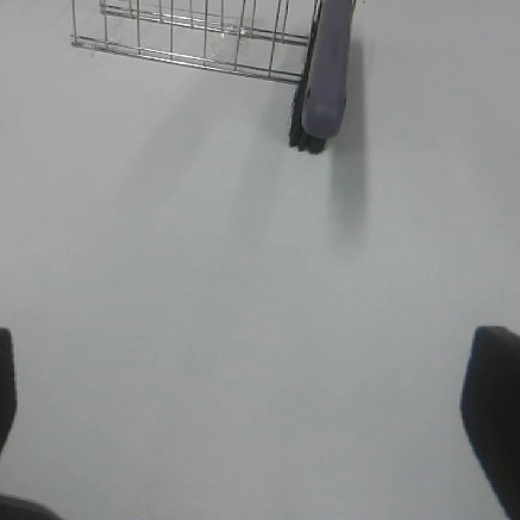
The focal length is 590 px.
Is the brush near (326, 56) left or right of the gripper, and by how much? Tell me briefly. From here, 7.1 cm right.
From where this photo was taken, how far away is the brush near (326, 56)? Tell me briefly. It's roughly 44.0 cm from the lens.
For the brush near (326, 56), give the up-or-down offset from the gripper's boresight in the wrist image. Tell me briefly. Roughly 2.4 cm up.
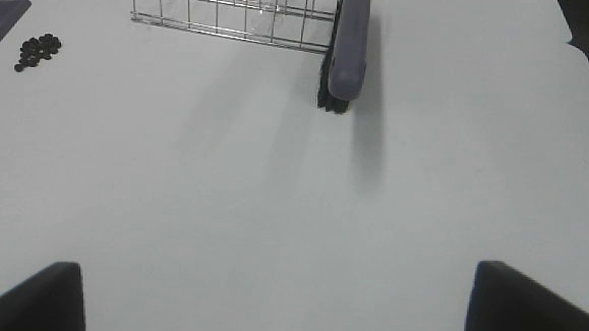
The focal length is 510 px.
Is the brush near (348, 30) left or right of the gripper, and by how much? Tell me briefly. From here, 6.9 cm right.
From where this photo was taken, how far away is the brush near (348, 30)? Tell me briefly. It's roughly 44.1 cm from the lens.
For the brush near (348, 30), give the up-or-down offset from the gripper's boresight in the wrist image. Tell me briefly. Roughly 2.4 cm up.
